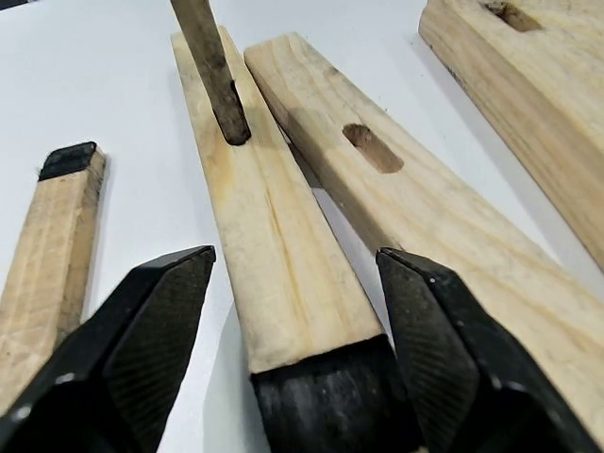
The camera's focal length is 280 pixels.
pixel column 63, row 275 z-depth (meters) ... 0.118
more remote of pixel column 72, row 203 and pixel column 390, row 378 ... pixel column 72, row 203
farther from lens, pixel column 382, row 229 or pixel column 271, row 398 ... pixel column 382, row 229
lens-to-pixel column 208, row 247 distance (meters) ... 0.086
